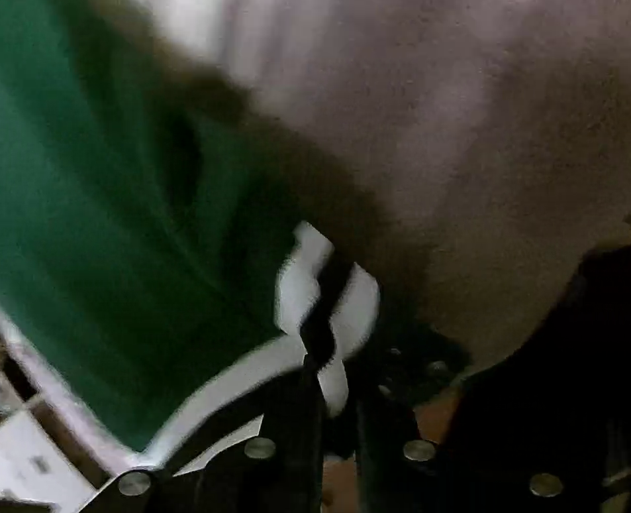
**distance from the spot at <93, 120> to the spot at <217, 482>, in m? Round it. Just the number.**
0.17

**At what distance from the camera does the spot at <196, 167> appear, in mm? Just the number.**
154

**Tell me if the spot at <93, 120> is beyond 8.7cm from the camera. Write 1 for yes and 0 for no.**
1

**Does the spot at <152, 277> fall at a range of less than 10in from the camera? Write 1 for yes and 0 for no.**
1

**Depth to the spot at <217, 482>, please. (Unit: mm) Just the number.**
69

